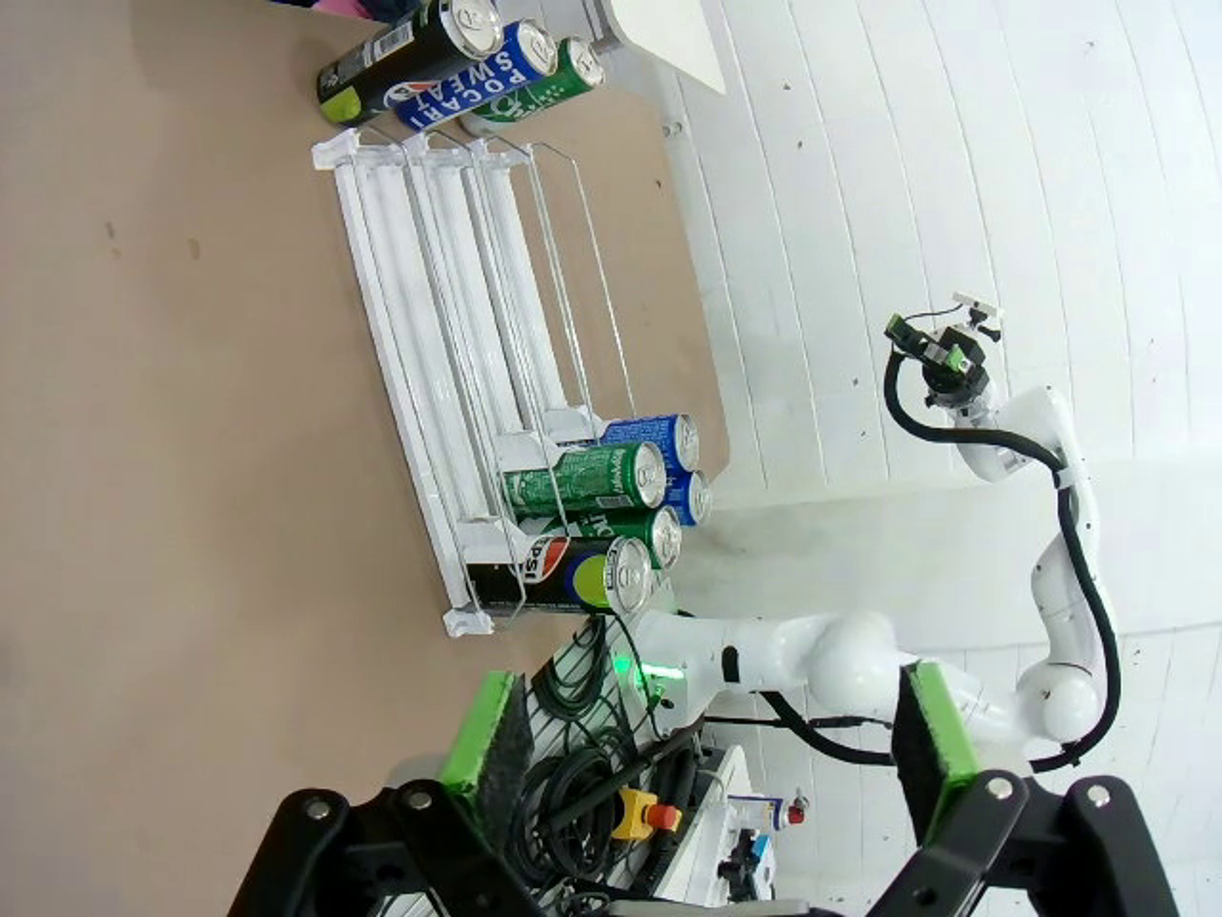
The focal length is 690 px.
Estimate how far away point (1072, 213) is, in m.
1.432
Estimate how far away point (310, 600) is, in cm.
40.9
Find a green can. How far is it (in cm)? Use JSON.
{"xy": [600, 476], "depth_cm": 51.8}
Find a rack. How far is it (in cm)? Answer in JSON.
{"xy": [482, 409], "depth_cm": 55.9}
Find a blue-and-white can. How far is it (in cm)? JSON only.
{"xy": [527, 58], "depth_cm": 44.5}
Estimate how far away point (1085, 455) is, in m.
1.594
